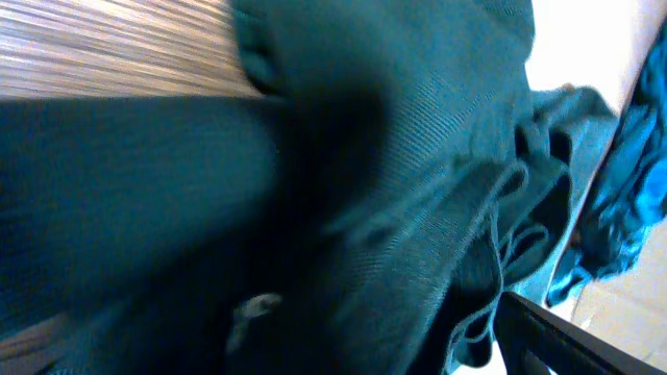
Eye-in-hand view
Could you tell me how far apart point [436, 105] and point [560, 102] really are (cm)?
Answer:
17.0cm or so.
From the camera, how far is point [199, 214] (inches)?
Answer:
Looks like 3.4in.
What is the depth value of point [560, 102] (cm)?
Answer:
About 22.7cm from the camera.
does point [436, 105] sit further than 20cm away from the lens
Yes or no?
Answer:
No.
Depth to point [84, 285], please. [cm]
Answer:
It's 7.5cm away.
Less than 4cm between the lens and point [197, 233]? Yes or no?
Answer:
No.
